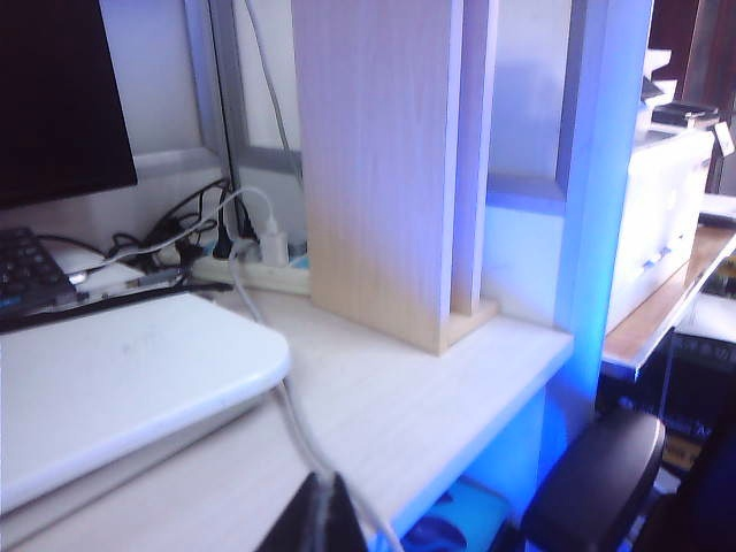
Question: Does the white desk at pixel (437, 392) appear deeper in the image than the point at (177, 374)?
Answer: Yes

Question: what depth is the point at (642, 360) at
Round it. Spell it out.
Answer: Sixty-two centimetres

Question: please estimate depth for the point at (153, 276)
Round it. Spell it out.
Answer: Fifty-nine centimetres

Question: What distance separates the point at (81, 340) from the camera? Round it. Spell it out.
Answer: Forty-six centimetres

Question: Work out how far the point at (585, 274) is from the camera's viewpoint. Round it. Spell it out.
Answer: Fifty-five centimetres

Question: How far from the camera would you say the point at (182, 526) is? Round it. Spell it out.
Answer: Thirty-four centimetres

